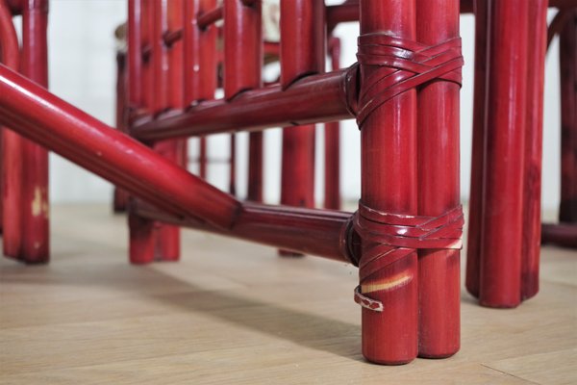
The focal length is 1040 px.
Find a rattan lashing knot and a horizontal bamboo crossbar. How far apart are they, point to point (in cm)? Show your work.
Rattan lashing knot: at (399, 243), depth ≈ 61.3 cm
Horizontal bamboo crossbar: at (256, 109), depth ≈ 76.2 cm
Gap in the image plane ≈ 12.8 cm
Depth gap = 76.2 − 61.3 = 14.9 cm
Straight-line distance = √(gap in the image plane² + depth gap²) = √(12.8² + 14.9²) = 19.6 cm
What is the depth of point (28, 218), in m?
1.095
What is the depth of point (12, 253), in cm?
111.3
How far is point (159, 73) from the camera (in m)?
1.001
